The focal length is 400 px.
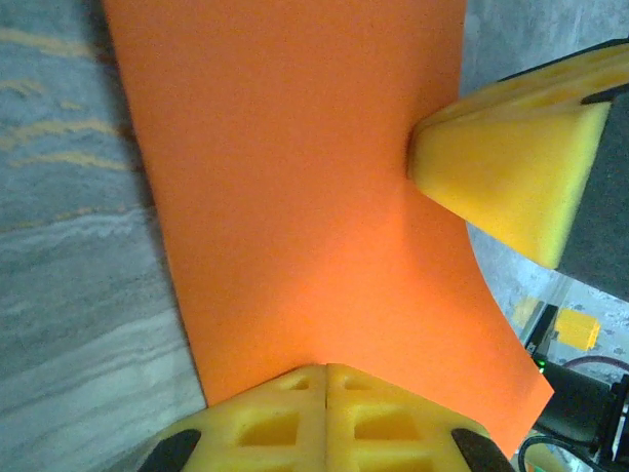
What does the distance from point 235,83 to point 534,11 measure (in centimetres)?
14.7

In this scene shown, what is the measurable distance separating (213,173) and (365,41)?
4.3 centimetres

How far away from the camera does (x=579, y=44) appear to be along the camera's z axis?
8.81 inches

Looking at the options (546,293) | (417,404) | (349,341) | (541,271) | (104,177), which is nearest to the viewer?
(104,177)

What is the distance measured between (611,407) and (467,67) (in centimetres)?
33.7

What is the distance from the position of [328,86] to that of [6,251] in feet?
0.181

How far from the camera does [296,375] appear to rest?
0.083 meters

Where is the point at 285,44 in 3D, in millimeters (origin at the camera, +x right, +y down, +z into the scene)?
(-4, -30, 63)

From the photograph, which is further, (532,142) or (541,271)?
(541,271)

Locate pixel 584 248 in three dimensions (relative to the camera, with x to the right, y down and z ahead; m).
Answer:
(0.056, 0.003, 0.083)

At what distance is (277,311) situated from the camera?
7.7 centimetres

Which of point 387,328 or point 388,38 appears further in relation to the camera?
point 387,328

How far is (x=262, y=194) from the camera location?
0.067 meters

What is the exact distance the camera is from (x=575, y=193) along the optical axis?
7.8 cm

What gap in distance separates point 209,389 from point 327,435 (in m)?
0.022

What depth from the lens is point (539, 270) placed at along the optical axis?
1.026ft

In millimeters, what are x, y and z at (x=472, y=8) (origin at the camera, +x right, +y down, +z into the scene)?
(44, -63, 111)

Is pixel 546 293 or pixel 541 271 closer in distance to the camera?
pixel 541 271

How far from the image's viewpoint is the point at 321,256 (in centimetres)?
8.4

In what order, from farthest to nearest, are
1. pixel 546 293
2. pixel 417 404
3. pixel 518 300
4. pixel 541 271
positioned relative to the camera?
1. pixel 546 293
2. pixel 541 271
3. pixel 518 300
4. pixel 417 404

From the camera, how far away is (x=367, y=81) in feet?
0.269

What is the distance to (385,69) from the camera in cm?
8.5

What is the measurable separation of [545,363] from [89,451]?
1.300 feet
